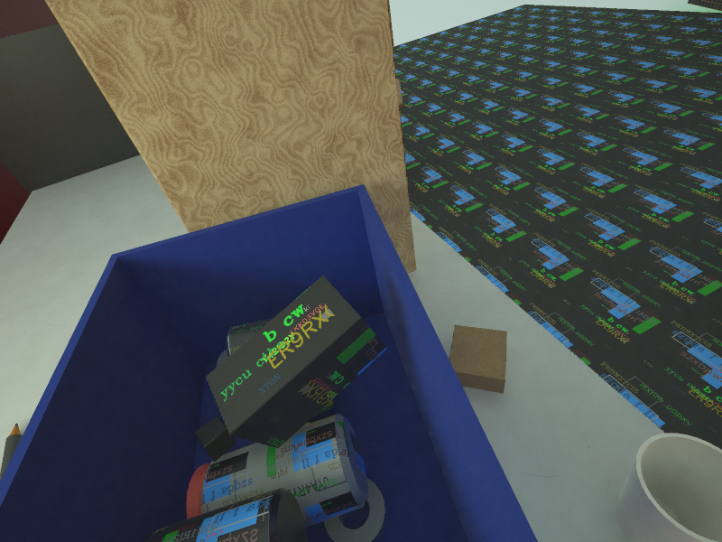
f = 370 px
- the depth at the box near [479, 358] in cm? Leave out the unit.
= 44.8
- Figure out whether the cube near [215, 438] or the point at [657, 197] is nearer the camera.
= cube near [215, 438]
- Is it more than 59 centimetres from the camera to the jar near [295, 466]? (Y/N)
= N
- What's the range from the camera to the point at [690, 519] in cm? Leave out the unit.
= 31.3
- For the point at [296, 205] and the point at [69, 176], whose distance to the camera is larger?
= point at [69, 176]
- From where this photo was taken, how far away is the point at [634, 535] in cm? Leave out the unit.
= 31.0
